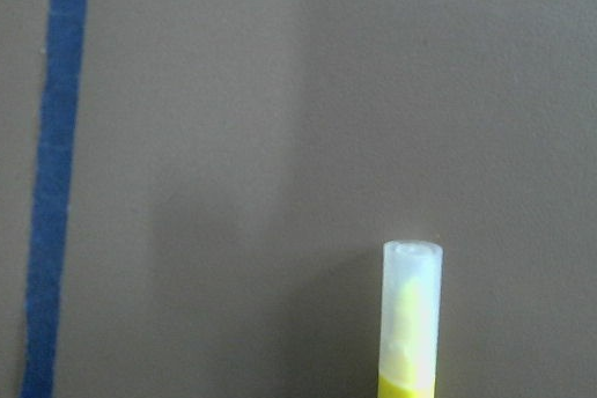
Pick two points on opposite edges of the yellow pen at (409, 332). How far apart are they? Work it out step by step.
True size ≈ 1.5 cm
Edge pixels: (381, 331), (437, 334)
Size in the image = √((437 − 381)² + (334 − 331)²) = 56 px
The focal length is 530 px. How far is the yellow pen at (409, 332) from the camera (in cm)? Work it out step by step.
Distance = focal length × true size / size in the image = 530 × 1.5 / 56 = 14.2 cm
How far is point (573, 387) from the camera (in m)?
0.16
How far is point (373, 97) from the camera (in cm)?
14.7
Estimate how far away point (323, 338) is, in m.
0.15
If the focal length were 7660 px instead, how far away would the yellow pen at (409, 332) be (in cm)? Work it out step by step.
Distance = focal length × true size / size in the image = 7660 × 1.5 / 56 = 205.2 cm
